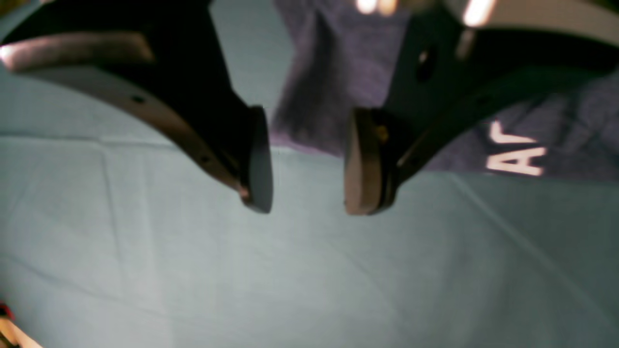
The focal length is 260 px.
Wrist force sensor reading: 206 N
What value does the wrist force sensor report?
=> 206 N
Figure out whether the spot at <300, 119> or the spot at <122, 280> is nearer the camera.
=> the spot at <300, 119>
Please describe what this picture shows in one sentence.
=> A dark two-fingered gripper is positioned over a dark piece of fabric with pale letters, which lies on a creased, pale grey-green surface.
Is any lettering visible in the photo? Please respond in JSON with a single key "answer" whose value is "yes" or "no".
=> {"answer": "yes"}
what depth is the point at pixel <314, 97> at
Roughly is fine. Don't use digits.
=> two hundred nine millimetres
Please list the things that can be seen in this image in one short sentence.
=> The image shows two dark gripper fingers, a dark fabric item with pale lettering, and a pale grey-green surface.
